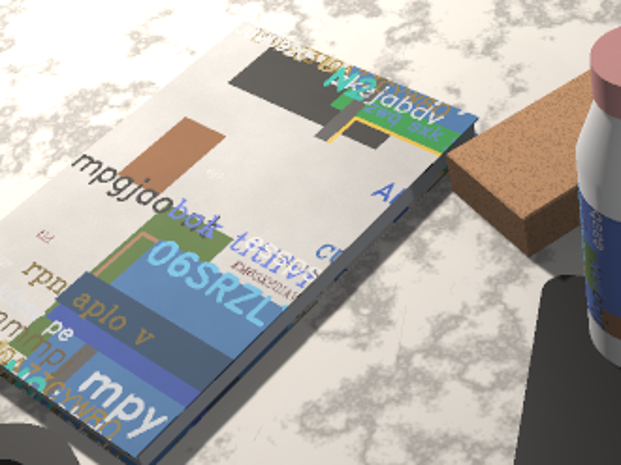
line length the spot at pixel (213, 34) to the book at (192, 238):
14.5cm
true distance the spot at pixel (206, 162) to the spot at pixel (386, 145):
7.5cm
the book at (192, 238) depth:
54.8cm
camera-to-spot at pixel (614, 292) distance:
45.3cm
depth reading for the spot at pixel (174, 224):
55.5cm
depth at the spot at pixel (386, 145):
56.4cm
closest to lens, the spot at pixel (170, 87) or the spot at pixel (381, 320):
the spot at pixel (381, 320)
